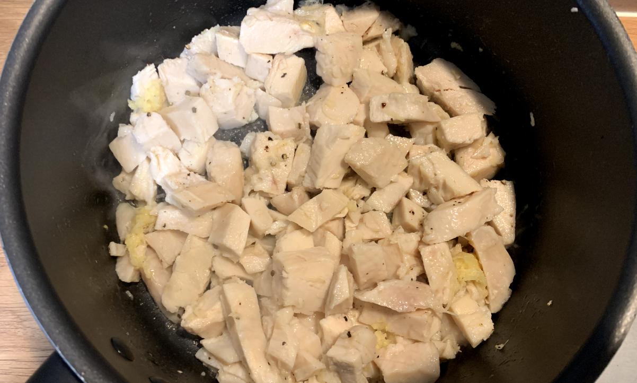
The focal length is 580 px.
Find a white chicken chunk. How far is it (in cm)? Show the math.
Location: (494, 265)
Edges: (483, 226), (504, 304)
Apparent size = √((504 - 483)² + (304 - 226)²) = 81 px
Actual size ≈ 3.9 cm
Distance = focal length · actual size / apparent size = 580 · 3.9 / 81 = 27.9 cm
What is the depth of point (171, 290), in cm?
27.7
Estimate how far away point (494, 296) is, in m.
0.277
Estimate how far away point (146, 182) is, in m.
0.300
